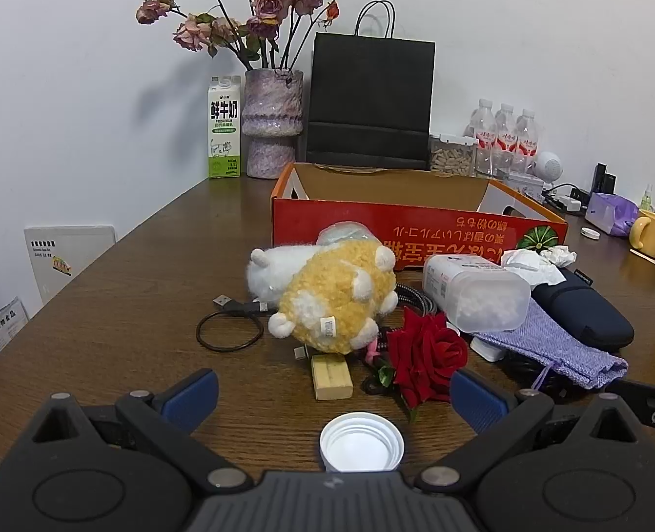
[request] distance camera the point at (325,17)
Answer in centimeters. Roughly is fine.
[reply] The point at (325,17) sits about 55 centimeters away.
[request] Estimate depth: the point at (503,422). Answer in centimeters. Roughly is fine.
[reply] It's roughly 8 centimeters from the lens.
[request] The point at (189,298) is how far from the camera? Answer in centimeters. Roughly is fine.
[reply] I'd say 31 centimeters.
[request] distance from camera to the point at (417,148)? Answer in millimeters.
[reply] I'd say 734 millimeters.
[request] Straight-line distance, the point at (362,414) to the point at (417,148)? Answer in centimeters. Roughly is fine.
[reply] Somewhere around 67 centimeters.
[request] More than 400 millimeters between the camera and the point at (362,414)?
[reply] No.
